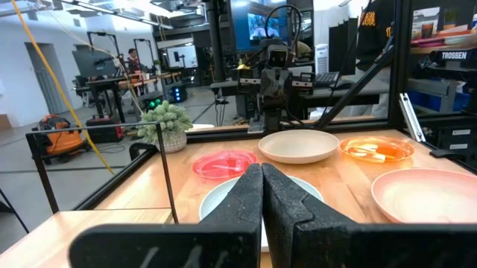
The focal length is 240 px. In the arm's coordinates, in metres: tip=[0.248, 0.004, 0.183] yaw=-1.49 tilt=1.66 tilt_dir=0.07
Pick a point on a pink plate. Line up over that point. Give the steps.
Pink plate: at (421, 196)
Going straight down, the gripper lands: below the image
Offset right in the image ≈ 0.261 m
Offset up in the image ≈ 0.244 m
Image right, in the arm's axes = (cos(yaw), sin(yaw)) = (cos(-1.49), sin(-1.49)) = (0.081, -0.997)
Image up, in the arm's axes = (-sin(yaw), cos(yaw)) = (0.997, 0.081)
Move = offset right * image right + offset up * image up = 0.261 * (0.081, -0.997) + 0.244 * (0.997, 0.081) = (0.264, -0.240) m
Target = tip + move = (0.248, 0.004) + (0.264, -0.240) = (0.512, -0.236) m
Distance to move = sqrt(0.264^2 + (-0.240)^2) = 0.357 m
Lined up before the move (within 0.02 m)? 0.357 >= 0.02, so no
